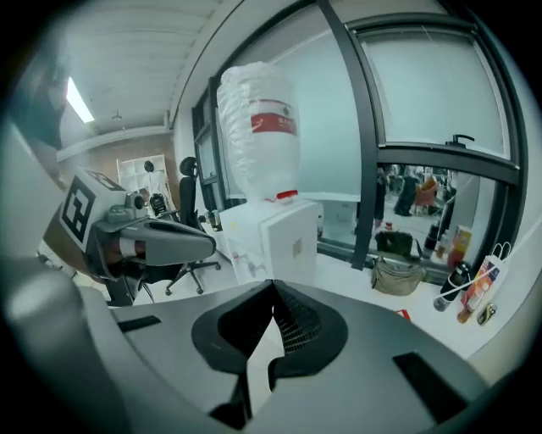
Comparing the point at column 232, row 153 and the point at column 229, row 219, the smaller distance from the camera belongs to the point at column 232, row 153.
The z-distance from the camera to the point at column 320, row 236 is 106.3 cm.
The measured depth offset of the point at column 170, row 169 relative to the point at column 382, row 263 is 209.6 cm.
